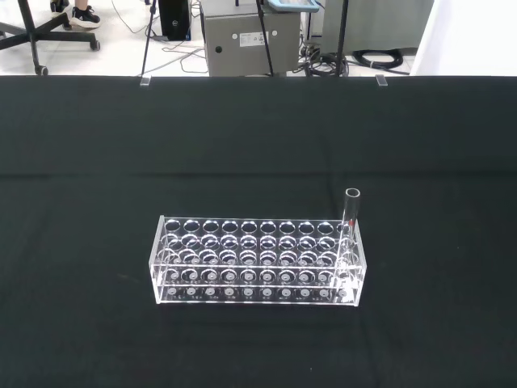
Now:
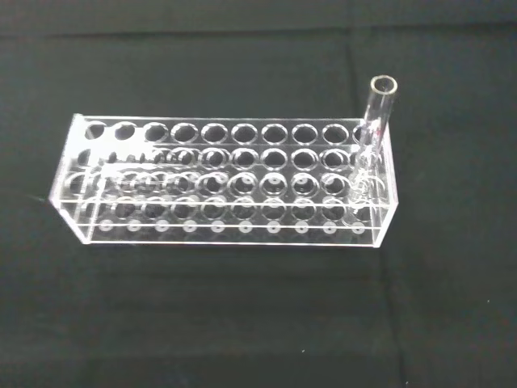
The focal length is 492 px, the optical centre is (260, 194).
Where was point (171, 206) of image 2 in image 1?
[219, 271]
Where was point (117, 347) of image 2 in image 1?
[183, 368]
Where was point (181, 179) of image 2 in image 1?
[226, 255]
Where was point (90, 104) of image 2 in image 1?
[155, 217]
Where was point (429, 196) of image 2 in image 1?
[388, 275]
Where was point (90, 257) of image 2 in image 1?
[163, 312]
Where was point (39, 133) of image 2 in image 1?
[121, 235]
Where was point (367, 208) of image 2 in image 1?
[348, 278]
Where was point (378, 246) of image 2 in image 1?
[357, 305]
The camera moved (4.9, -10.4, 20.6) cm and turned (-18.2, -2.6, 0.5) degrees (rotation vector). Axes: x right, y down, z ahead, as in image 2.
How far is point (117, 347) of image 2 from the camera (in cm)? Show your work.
In image 1: (183, 368)
Lens distortion: small
Without the rotation = (183, 368) rotated by (18.2, 2.6, -0.5) degrees = (210, 205)
Shift in y = 205 - 347 = -142 px
Pixels from centre = 205 - 194 = 11 px
Depth = (focal length * move down - pixels from centre * move ahead) / shift = (492 * (-10.4) - 11 * 20.6) / (-142) = (-5116.8 - 226.6) / (-142) = -5343.4 / (-142) = 37.6 cm
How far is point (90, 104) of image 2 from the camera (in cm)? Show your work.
In image 1: (155, 217)
Lens distortion: small
Without the rotation = (155, 217) rotated by (18.2, 2.6, -0.5) degrees = (174, 59)
Shift in x = 174 - 90 = 84 px
Pixels from centre = 174 - 260 = -86 px
Depth = (focal length * move right - pixels from centre * move ahead) / shift = (492 * 4.9 - (-86) * 20.6) / 84 = (2410.8 - (-1771.6)) / 84 = 4182.4 / 84 = 49.8 cm
